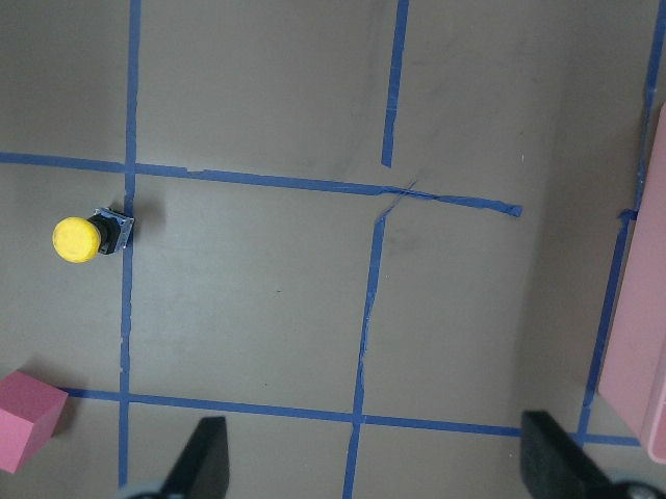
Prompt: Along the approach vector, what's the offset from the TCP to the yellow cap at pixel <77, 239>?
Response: 23.7 cm

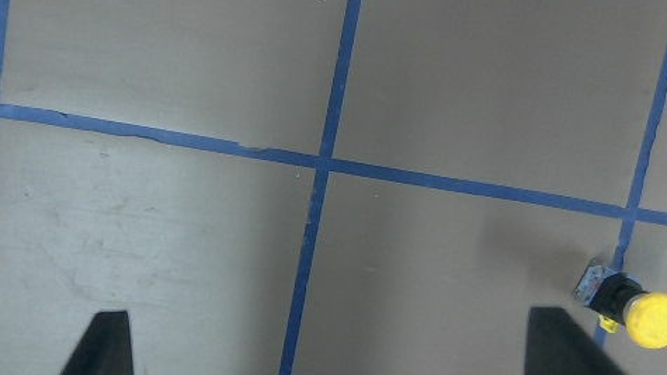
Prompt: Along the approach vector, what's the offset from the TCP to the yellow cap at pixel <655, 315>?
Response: 25.7 cm

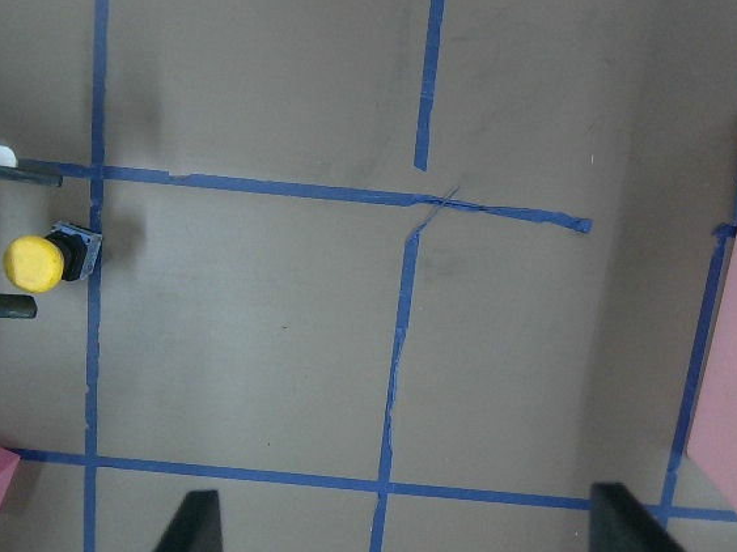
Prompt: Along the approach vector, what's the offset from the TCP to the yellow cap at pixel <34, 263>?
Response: 23.7 cm

